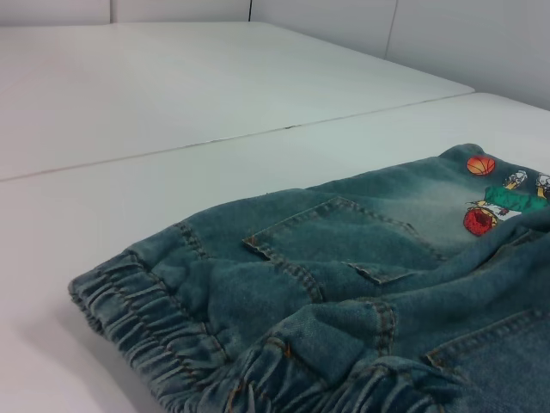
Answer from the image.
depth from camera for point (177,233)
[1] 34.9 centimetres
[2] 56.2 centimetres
1
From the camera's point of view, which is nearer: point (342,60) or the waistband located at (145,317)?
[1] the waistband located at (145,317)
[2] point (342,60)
1
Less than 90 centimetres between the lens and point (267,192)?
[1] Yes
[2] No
1
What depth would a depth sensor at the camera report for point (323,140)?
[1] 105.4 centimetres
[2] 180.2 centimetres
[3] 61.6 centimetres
3
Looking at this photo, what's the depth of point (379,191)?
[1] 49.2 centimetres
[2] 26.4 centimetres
1
